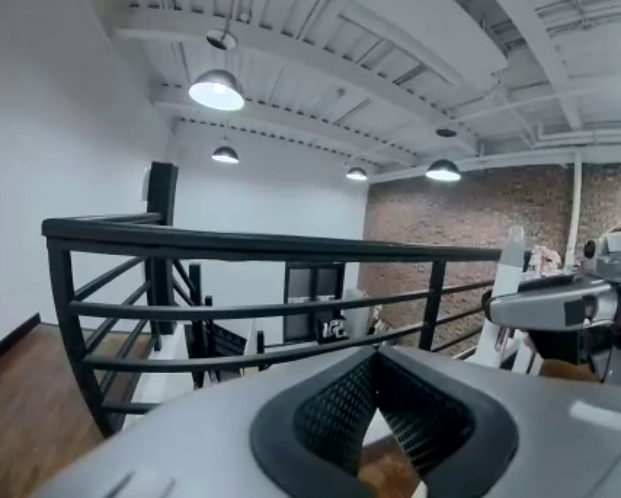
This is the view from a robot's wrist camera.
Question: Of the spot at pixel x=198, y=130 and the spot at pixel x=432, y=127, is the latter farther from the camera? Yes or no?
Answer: no

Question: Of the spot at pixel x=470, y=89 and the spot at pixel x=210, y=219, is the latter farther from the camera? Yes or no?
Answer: yes

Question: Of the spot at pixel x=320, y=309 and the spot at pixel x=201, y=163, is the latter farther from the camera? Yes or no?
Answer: yes

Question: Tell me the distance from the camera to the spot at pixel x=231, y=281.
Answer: 5.58 m

